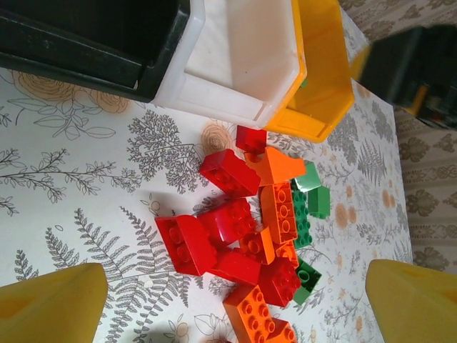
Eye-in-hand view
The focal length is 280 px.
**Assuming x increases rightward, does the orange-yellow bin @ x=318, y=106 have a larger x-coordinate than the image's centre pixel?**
Yes

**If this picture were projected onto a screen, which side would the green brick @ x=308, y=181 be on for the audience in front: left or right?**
Right

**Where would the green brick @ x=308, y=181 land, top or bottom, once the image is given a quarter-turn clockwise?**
Bottom

